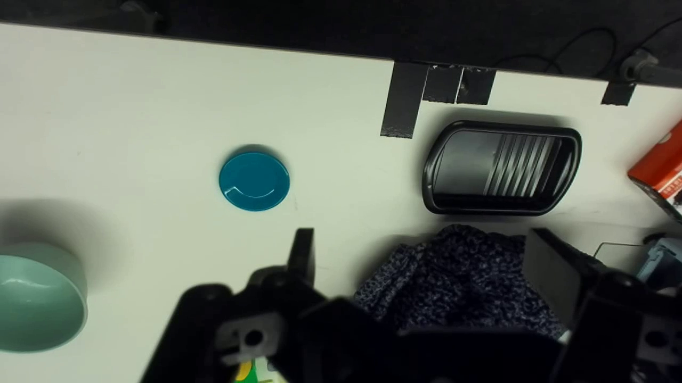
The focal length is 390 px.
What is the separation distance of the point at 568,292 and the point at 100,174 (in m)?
0.573

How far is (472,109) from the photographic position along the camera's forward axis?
57.3 cm

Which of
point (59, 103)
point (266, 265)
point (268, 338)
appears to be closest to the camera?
point (268, 338)

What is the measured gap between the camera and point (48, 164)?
1.685 ft

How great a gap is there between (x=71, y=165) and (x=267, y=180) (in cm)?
25.7

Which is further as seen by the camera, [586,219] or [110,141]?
[586,219]

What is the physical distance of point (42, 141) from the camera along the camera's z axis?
499 millimetres

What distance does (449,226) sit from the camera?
622 mm

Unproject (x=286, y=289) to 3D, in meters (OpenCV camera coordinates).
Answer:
(-0.016, 0.028, 0.112)

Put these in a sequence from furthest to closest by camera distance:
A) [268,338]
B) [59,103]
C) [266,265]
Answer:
[266,265], [59,103], [268,338]

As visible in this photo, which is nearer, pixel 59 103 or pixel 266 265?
pixel 59 103

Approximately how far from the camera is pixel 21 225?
1.797ft

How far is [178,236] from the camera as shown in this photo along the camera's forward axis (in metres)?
0.596

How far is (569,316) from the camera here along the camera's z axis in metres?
0.129

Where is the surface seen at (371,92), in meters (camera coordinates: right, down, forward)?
(0.039, -0.138, 0.537)

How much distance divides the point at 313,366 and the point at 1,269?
644mm

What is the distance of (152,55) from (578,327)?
51.6 centimetres

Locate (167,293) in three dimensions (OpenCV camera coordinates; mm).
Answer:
(-289, 166, 644)

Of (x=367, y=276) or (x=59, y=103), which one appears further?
(x=367, y=276)

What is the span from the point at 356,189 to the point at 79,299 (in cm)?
42.8

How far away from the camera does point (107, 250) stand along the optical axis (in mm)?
589

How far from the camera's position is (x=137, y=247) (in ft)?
1.947

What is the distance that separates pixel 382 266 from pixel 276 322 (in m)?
0.536
